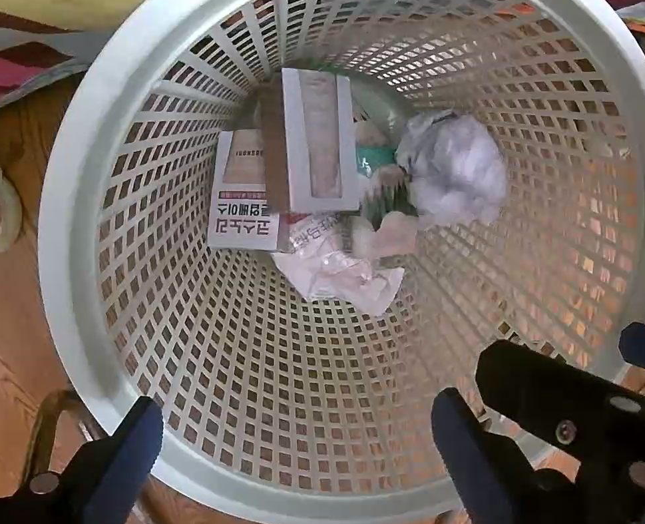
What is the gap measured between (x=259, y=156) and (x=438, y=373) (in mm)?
175

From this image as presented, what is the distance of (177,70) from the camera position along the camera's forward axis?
0.106m

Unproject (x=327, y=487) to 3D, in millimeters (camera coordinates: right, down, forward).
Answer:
(4, 111, 181)

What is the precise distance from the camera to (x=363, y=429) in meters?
0.214

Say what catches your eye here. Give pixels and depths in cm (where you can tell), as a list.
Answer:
- crinkled plastic wrapper [335,271]: 28.2 cm
- pale green mesh waste basket [76,291]
- crumpled white paper ball [460,174]: 20.8 cm

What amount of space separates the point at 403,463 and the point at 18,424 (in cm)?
48.1

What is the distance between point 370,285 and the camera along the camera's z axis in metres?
0.289

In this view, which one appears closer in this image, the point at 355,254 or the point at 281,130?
the point at 281,130

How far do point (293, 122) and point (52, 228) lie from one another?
149 mm

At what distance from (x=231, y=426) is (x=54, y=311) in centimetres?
10.7

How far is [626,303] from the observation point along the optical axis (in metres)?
0.154

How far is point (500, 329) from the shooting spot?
0.230 meters

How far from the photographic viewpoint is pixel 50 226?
0.093 meters

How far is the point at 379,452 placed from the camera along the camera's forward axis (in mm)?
203

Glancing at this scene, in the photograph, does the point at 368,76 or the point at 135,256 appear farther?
the point at 368,76

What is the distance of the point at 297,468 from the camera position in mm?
182

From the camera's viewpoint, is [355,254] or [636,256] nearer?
[636,256]

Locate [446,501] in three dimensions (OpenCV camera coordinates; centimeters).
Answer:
(6.6, 11.9, 17.5)
